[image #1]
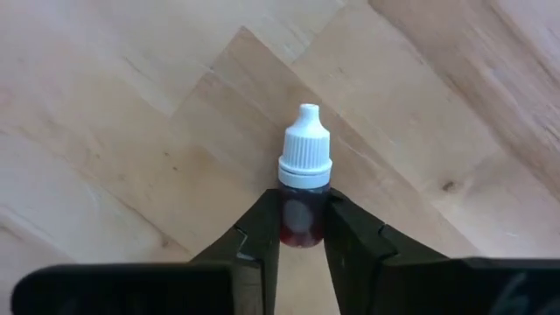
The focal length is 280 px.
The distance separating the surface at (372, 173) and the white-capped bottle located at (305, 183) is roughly 3.3cm.
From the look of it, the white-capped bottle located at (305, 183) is 9.1cm from the camera.
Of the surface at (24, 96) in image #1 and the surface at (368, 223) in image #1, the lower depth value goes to the surface at (368, 223) in image #1.
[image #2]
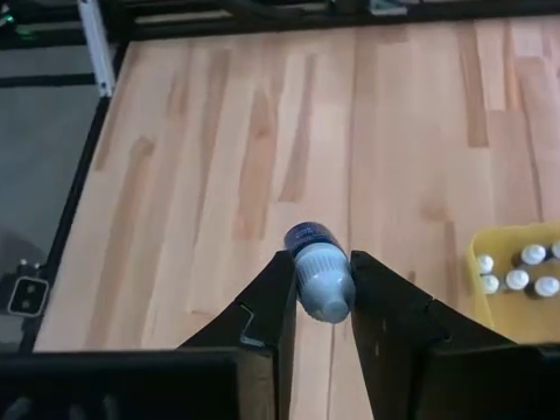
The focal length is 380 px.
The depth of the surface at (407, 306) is 7.4cm.
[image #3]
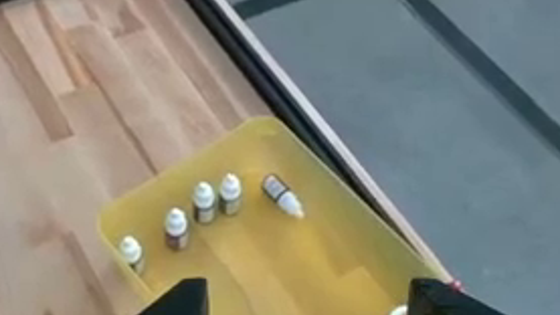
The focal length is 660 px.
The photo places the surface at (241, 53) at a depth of 70.4cm.
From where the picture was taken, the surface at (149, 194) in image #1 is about 12.0cm away.
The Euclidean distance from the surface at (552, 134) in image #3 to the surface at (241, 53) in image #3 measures 146.0cm.
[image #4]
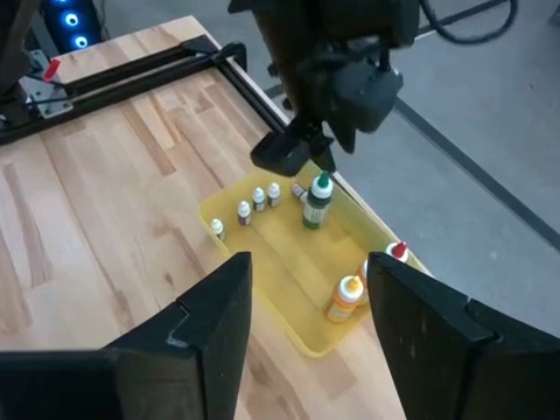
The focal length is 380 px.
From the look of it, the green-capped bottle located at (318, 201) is 52.1cm from the camera.
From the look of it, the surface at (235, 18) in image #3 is 73.2cm from the camera.
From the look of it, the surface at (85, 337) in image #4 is 48.1cm from the camera.
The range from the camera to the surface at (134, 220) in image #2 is 51.0cm.
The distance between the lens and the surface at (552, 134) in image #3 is 191.2cm.
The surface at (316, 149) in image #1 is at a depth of 8.8cm.
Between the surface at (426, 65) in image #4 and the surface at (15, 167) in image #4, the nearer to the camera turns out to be the surface at (15, 167) in image #4.
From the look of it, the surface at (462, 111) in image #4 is 201.8cm from the camera.
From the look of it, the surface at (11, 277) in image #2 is 45.6cm from the camera.
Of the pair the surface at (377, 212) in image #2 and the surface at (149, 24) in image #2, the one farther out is the surface at (149, 24) in image #2.
